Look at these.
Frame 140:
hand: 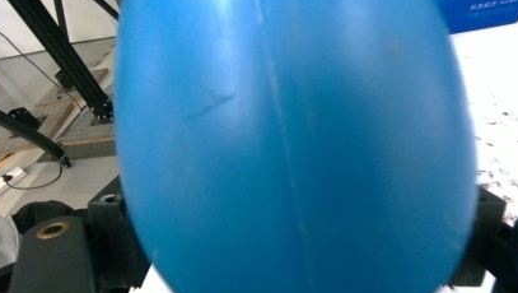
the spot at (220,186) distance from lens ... 4.6 cm
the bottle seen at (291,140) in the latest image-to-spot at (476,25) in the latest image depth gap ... 27.6 cm
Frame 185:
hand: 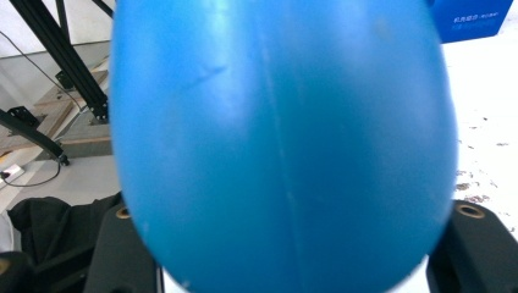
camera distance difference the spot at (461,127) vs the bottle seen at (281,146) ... 18.2 cm
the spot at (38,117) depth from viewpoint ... 171.9 cm
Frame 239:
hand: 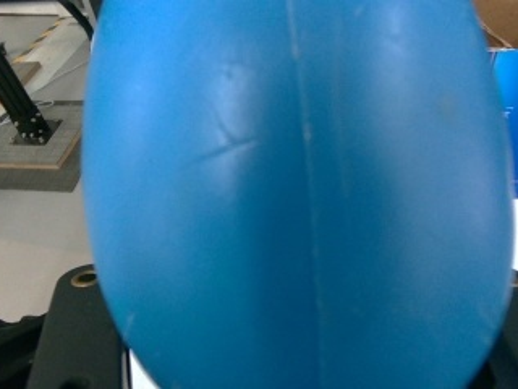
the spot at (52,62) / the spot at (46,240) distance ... 132.2 cm
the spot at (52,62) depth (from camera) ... 199.0 cm
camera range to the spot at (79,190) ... 132.3 cm
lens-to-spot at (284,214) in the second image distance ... 4.7 cm
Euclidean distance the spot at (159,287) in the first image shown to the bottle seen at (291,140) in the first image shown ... 18.1 cm
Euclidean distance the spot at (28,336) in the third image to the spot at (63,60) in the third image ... 204.6 cm
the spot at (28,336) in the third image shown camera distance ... 40.4 cm
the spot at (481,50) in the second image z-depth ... 30.5 cm
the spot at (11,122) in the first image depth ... 118.0 cm
